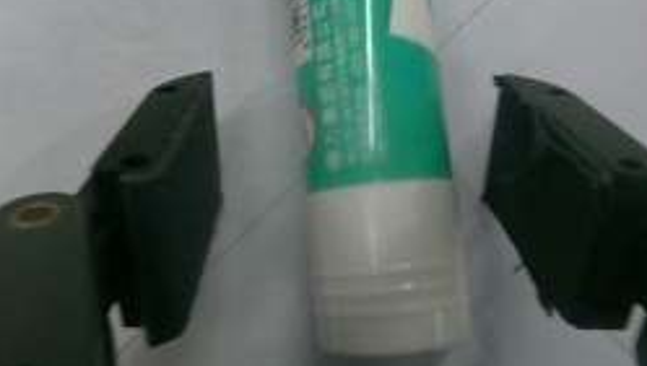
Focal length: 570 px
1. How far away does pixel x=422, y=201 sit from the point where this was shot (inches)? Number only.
3.5
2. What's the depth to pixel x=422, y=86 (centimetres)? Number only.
9.0
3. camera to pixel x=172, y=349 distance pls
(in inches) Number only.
4.2
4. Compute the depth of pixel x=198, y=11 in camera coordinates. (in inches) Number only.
4.5
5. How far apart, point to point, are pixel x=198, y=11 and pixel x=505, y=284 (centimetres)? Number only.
8.2
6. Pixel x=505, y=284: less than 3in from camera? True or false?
False.
